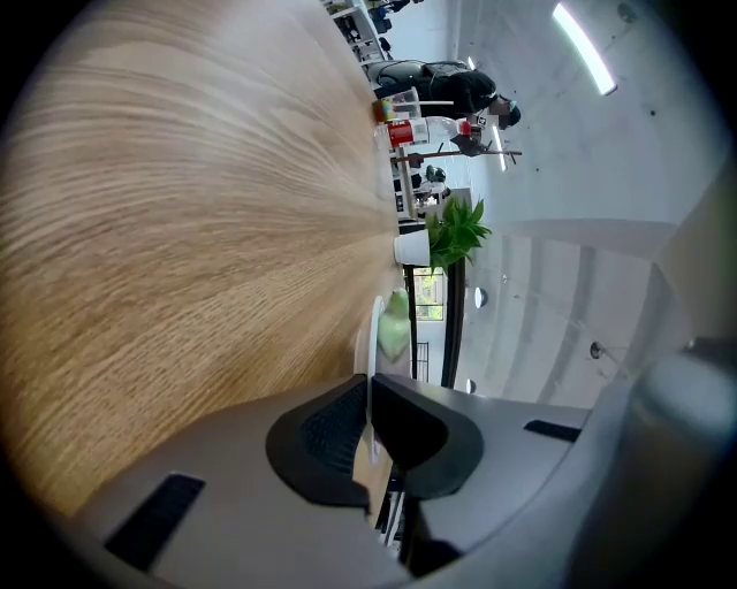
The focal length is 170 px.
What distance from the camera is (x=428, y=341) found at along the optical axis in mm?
6199

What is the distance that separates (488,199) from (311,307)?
5499 millimetres

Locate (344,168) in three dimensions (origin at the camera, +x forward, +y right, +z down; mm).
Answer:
(176, -27, -144)

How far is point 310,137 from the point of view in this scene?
111 millimetres

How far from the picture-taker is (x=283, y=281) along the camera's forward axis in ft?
0.312

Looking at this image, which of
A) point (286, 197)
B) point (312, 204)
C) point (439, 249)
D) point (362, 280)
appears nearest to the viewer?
point (286, 197)

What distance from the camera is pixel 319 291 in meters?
0.131

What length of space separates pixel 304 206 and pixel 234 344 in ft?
0.323

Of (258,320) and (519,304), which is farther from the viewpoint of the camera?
(519,304)

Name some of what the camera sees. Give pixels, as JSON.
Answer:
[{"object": "white plate", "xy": [373, 328]}]

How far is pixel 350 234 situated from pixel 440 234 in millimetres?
296

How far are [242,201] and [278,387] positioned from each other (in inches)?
3.88

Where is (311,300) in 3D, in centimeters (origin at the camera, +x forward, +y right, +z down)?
(12.1, -4.0, 0.6)

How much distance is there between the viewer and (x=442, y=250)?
0.410m

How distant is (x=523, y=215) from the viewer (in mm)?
3251

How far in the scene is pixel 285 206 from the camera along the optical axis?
0.094 m

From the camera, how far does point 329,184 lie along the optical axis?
0.476ft

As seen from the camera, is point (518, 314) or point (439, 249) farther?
point (518, 314)
